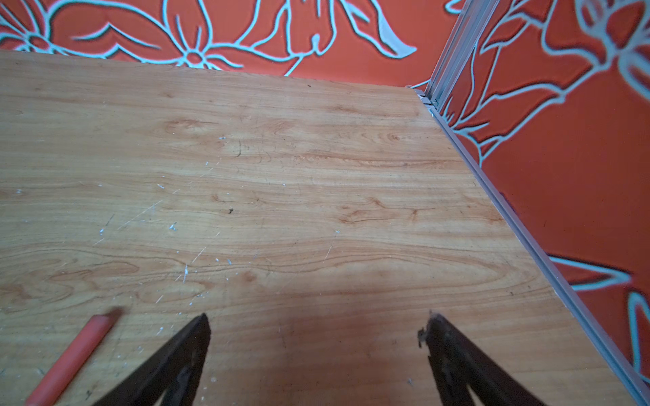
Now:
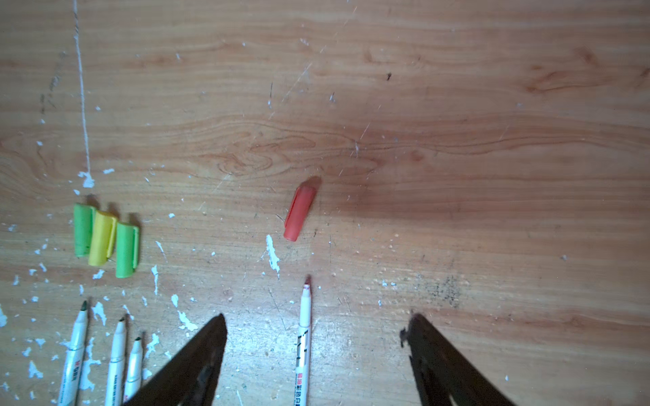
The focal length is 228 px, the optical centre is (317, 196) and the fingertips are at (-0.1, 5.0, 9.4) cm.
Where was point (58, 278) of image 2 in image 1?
out of view
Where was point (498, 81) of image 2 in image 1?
[319, 215]
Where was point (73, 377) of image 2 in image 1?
out of view
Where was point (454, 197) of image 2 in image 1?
[286, 318]
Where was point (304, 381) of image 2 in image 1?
out of view
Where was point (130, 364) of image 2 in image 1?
out of view
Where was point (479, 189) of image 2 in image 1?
[312, 307]
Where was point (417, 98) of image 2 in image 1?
[254, 226]
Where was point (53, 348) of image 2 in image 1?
out of view
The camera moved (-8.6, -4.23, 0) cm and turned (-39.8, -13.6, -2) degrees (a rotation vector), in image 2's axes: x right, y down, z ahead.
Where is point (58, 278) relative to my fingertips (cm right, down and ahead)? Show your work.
Same point in image 1: out of view, so can't triangulate
Depth ≈ 20.1 cm
Right of the camera ≈ -22.9 cm
Down from the camera ≈ 6.9 cm
From the fingertips = (right, down, depth) - fingertips = (-22.9, 6.9, 20.1) - (-0.1, 5.0, 9.4) = (-22.8, 1.9, 10.7) cm
Between the fingers? no
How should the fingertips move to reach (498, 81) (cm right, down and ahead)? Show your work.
Same point in image 1: (319, 215)
Lens distortion: small
Without the rotation = (319, 215) rotated by (39.8, 13.6, 2) degrees = (386, 34)
Disparity in x = 386 - 498 = -112 px
Pixels from centre = 386 - 317 = 69 px
Depth = (focal length * move right - pixels from centre * move ahead) / disparity = (228 * (-8.6) - 69 * 0) / (-112) = (-1960.8 - 0) / (-112) = -1960.8 / (-112) = 17.5 cm
Right of the camera ≈ 13.9 cm
Down from the camera ≈ -8.2 cm
From the fingertips = (right, down, depth) - fingertips = (13.9, -8.2, 17.5) - (-0.1, 5.0, 9.4) = (14.0, -13.2, 8.1) cm
Between the fingers? no
